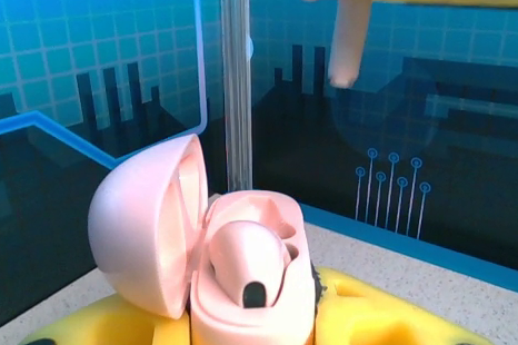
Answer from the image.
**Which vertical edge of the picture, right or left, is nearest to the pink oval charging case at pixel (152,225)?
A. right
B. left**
B

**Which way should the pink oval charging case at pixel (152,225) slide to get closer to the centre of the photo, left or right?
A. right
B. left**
A

